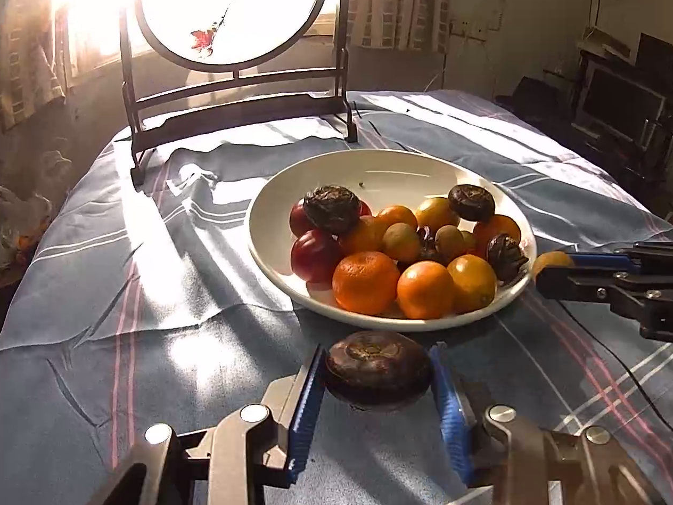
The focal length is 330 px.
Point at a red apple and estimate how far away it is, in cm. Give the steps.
Pixel: (316, 254)
Endpoints: (303, 279), (327, 233)
Span in pixels = √((327 − 303)² + (279 − 233)²) = 52 px
Physical span ≈ 3.7 cm
Depth = focal length × physical span / span in pixels = 330 × 3.7 / 52 = 23.5 cm
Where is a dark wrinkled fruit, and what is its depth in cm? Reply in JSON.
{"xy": [378, 369], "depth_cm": 10.7}
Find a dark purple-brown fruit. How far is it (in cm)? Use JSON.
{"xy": [473, 201], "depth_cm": 26.0}
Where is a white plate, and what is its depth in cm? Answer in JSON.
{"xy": [384, 177], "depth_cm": 36.9}
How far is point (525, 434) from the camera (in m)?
0.066
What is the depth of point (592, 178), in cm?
46.3
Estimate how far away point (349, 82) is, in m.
1.049
